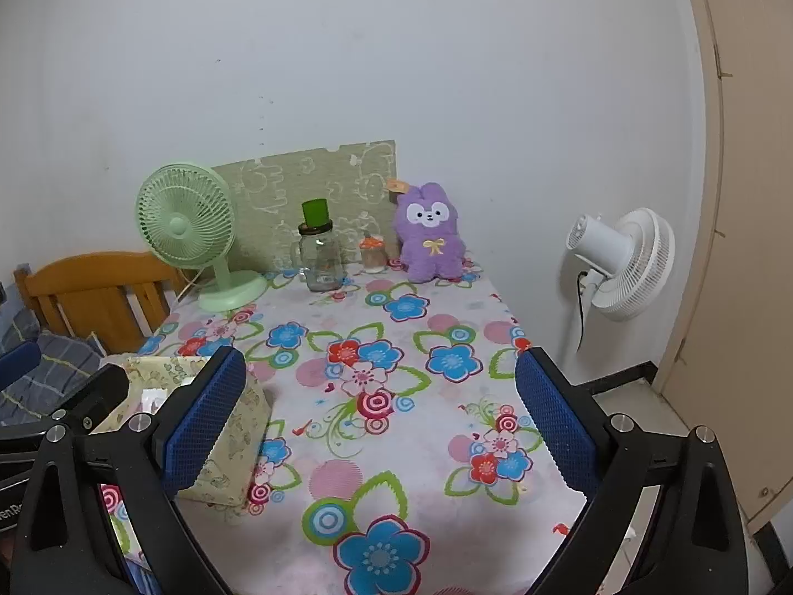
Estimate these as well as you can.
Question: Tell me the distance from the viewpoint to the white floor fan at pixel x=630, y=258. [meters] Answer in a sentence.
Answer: It's about 0.633 m away.

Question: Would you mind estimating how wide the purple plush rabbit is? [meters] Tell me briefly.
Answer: The purple plush rabbit: about 0.119 m.

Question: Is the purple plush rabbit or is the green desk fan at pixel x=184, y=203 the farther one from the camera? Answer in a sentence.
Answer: My answer is the purple plush rabbit.

